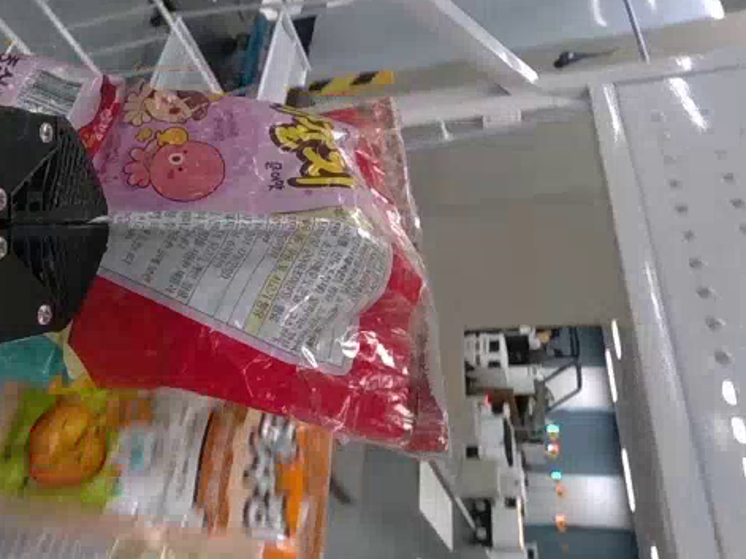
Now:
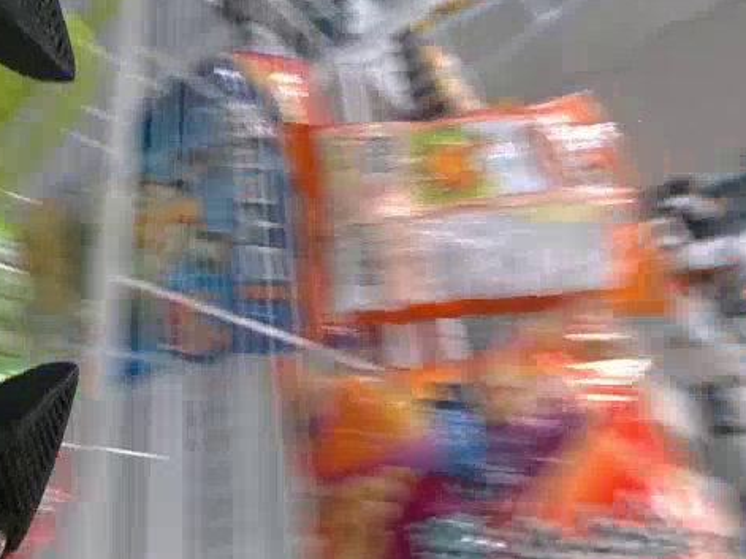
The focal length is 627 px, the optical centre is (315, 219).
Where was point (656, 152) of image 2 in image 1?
[501, 296]
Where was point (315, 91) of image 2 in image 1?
hidden
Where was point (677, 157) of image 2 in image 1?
[517, 307]
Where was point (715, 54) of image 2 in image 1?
[580, 231]
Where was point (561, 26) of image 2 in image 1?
[458, 149]
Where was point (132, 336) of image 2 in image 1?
out of view
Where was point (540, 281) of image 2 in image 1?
out of view
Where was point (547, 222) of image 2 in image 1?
out of view
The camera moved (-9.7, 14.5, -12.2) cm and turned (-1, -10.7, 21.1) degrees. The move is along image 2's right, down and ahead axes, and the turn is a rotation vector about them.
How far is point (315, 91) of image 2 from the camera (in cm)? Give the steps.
In image 1: hidden, so can't triangulate
Estimated depth ≈ 58.8 cm
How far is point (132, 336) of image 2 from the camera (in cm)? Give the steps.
In image 1: out of view, so can't triangulate
Estimated depth ≈ 48.3 cm
